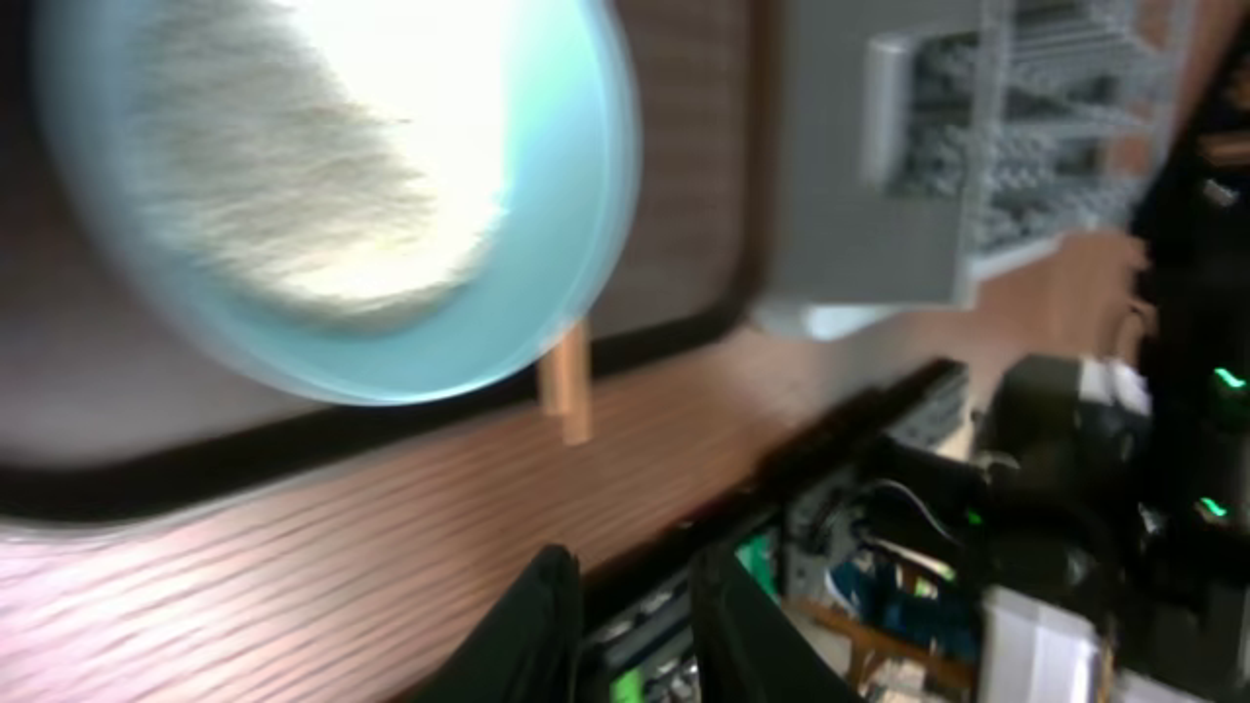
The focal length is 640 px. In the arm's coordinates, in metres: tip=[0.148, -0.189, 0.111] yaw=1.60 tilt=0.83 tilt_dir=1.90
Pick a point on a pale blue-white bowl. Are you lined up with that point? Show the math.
Pale blue-white bowl: at (575, 147)
Going straight down, the gripper lands at: (314, 400)
Error right in the picture ≈ 0.075 m
Error up in the picture ≈ 0.071 m
Picture right, in the arm's axes = (cos(yaw), sin(yaw)) = (cos(1.60), sin(1.60)) = (-0.029, 1.000)
Picture up, in the arm's axes = (-sin(yaw), cos(yaw)) = (-1.000, -0.029)
Move = error right × picture right + error up × picture up = 0.075 × (-0.029, 1.000) + 0.071 × (-1.000, -0.029) = (-0.073, 0.073) m
Goal = tip + move = (0.148, -0.189) + (-0.073, 0.073) = (0.075, -0.116) m
Distance to move = √((-0.073)² + 0.073²) = 0.103 m
Lined up (within 0.02 m)? 0.103 ≥ 0.02, so no
